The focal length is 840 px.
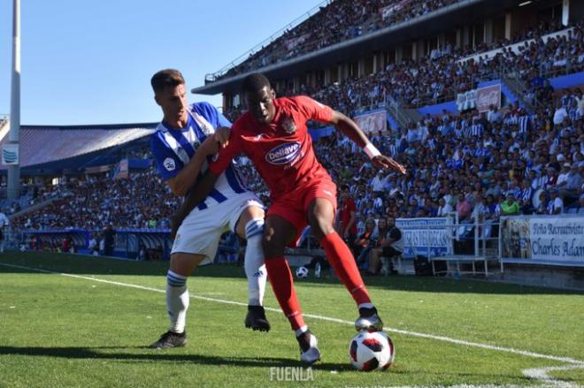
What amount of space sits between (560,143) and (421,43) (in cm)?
2431

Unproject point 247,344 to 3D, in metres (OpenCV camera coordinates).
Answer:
(-0.34, 1.14, 6.33)

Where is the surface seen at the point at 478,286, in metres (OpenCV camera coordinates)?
(3.34, 1.67, 14.99)

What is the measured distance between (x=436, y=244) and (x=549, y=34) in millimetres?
13928

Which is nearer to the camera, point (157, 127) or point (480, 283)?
point (157, 127)

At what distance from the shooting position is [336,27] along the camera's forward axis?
159 ft

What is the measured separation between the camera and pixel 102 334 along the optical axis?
7.02 meters

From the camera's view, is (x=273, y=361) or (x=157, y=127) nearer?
(x=273, y=361)

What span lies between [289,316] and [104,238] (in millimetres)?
32767

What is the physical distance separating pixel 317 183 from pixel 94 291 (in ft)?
24.6

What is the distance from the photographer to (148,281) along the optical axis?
15297 mm

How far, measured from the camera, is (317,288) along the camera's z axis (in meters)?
13.9

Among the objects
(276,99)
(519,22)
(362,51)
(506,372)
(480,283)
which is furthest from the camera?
(362,51)

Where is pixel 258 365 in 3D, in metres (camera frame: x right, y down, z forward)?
(-0.21, 1.09, 5.30)

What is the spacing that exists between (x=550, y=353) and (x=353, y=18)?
42.5 metres

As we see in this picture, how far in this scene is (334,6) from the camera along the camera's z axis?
171ft

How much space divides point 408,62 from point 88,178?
40.7 metres

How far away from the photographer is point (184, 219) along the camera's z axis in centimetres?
639

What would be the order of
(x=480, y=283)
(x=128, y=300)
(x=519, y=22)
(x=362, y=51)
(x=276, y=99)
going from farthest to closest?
1. (x=362, y=51)
2. (x=519, y=22)
3. (x=480, y=283)
4. (x=128, y=300)
5. (x=276, y=99)

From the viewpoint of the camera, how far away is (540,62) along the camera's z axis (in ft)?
86.6

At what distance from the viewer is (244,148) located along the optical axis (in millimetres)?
5828

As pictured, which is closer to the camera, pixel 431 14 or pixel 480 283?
pixel 480 283

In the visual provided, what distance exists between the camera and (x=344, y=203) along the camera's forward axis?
61.5ft
